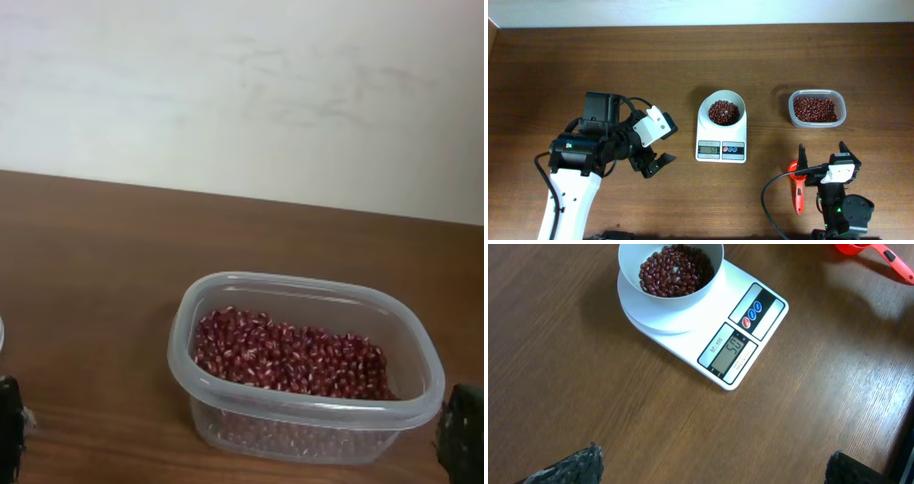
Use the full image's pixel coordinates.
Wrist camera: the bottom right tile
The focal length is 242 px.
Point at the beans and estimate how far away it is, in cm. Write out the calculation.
Position in the image: (675, 271)
Edge pixels: (639, 278), (711, 263)
Apparent size = √((711 − 639)² + (278 − 263)²) = 74 px
Physical size ≈ 9.4 cm
Distance = focal length × physical size ÷ apparent size = 242 × 9.4 ÷ 74 = 30.7 cm
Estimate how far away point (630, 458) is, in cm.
30.6
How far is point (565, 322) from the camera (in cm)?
34.5
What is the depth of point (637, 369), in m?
0.331
